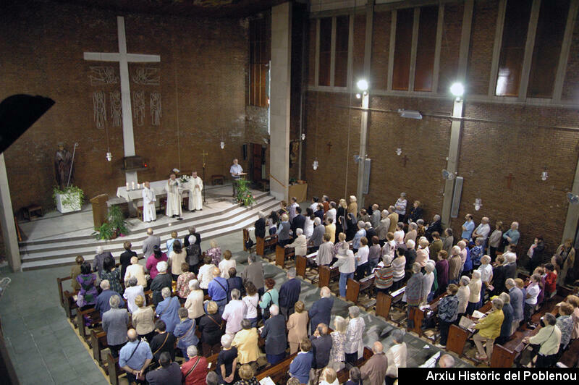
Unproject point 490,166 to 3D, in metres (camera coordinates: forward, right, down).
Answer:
(12.78, 6.05, -0.77)

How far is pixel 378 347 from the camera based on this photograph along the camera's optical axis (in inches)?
233

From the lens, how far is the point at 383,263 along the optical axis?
33.4ft

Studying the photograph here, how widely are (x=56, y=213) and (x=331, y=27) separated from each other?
40.1ft

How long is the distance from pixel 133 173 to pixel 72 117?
2.93 metres

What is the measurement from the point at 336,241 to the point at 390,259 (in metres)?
3.62

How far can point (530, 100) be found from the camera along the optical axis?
1167 cm

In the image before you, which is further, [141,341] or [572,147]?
[572,147]

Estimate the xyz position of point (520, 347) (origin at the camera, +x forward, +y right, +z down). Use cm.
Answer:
(795, 432, 290)

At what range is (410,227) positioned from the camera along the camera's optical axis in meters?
11.4

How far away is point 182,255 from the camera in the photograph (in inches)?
387

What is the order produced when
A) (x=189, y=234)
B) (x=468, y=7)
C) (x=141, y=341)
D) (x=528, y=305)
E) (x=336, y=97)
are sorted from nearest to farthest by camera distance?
(x=141, y=341), (x=528, y=305), (x=189, y=234), (x=468, y=7), (x=336, y=97)

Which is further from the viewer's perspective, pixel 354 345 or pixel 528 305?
pixel 528 305

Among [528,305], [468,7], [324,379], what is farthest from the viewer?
[468,7]

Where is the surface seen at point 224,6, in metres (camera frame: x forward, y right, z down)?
(15.48, -2.39, -6.78)

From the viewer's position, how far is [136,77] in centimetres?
1605

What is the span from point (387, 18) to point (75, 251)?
497 inches

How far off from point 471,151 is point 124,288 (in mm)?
10626

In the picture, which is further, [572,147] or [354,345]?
[572,147]

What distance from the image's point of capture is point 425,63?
45.7ft

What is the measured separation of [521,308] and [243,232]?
7.98m

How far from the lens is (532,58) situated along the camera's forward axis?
11.6 m

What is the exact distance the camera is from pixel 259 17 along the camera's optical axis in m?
17.7
